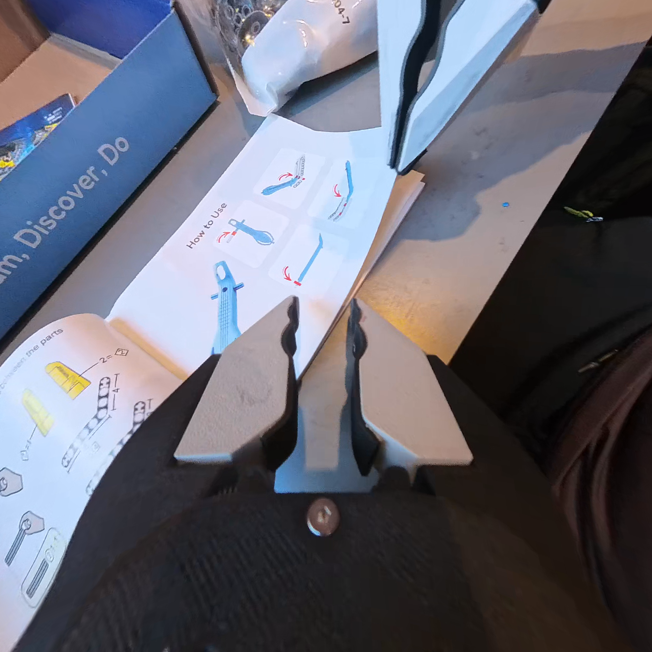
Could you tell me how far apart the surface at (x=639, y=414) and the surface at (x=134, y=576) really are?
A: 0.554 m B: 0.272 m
B

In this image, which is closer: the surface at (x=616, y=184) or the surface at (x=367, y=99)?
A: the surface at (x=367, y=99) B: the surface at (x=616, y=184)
A

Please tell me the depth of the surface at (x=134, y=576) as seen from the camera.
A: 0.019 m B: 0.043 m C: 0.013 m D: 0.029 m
B

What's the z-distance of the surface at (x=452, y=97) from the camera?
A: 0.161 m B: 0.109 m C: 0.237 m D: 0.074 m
B

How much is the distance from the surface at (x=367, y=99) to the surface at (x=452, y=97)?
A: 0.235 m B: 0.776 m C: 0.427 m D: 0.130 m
D

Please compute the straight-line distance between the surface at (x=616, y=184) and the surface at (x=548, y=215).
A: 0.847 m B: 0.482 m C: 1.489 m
B

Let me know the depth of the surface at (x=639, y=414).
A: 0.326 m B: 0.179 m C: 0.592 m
B

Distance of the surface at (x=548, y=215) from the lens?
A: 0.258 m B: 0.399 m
A

